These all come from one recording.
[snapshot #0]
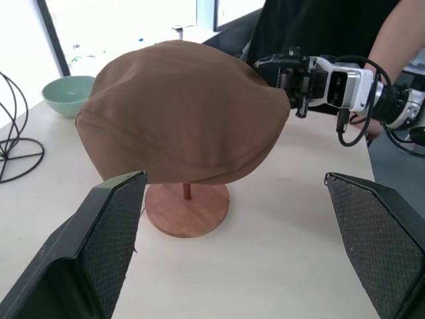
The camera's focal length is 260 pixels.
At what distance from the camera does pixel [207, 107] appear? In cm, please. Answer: 24.7 centimetres.
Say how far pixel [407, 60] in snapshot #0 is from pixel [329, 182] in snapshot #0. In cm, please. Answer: 68.1 centimetres.
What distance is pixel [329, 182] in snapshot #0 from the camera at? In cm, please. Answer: 10.3 centimetres.
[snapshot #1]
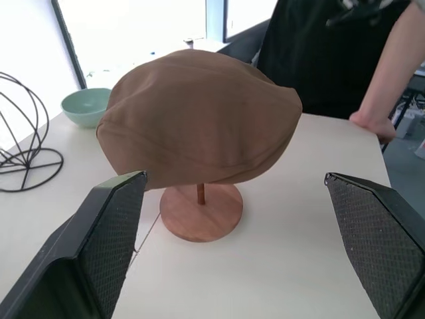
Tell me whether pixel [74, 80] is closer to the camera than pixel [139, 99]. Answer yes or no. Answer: No.
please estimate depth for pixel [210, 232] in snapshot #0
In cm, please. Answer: 39.4 centimetres.
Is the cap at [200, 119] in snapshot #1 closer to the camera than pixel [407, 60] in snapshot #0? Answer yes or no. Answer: Yes.
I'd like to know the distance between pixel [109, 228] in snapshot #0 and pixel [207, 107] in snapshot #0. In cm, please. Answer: 19.1 centimetres.
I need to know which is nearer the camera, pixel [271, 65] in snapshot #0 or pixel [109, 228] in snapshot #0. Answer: Pixel [109, 228] in snapshot #0.
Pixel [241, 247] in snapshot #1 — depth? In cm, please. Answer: 38.5 centimetres.
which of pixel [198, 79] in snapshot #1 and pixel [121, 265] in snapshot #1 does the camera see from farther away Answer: Pixel [198, 79] in snapshot #1.
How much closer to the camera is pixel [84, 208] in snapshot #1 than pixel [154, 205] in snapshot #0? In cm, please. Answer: 34.3 centimetres.
